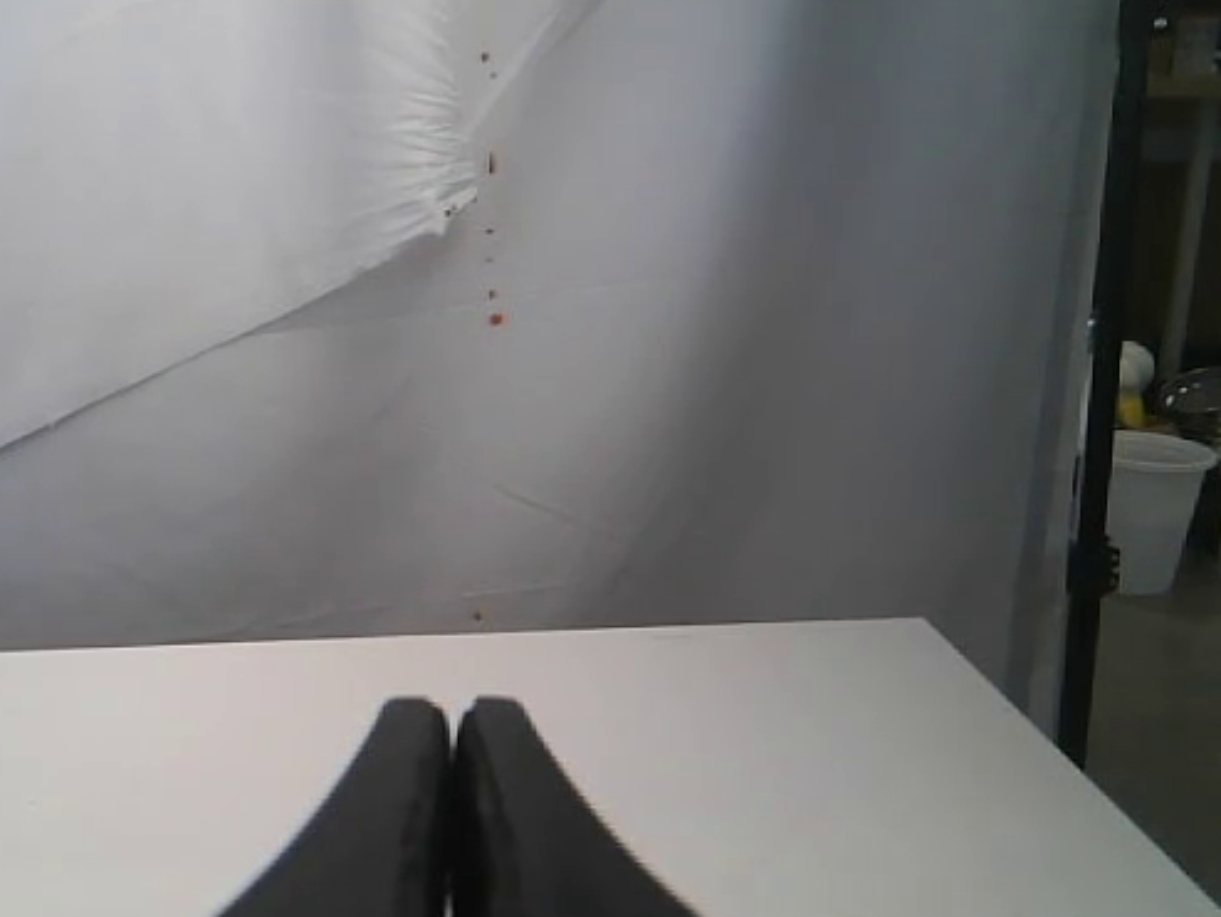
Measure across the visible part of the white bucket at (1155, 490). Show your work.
Real span ≈ 32.3 cm
Edge pixels: (1151, 594), (1167, 436)
Apparent span = √((1167 − 1151)² + (594 − 436)²) = 159 px
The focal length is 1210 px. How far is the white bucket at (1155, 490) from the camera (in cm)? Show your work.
Distance = focal length × real span ÷ apparent span = 1210 × 32.3 ÷ 159 = 245.8 cm
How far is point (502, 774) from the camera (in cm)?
9.8
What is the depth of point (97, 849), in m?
0.517
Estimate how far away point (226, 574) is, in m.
0.991
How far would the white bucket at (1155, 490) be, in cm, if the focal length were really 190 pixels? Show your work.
Distance = focal length × real span ÷ apparent span = 190 × 32.3 ÷ 159 = 38.6 cm
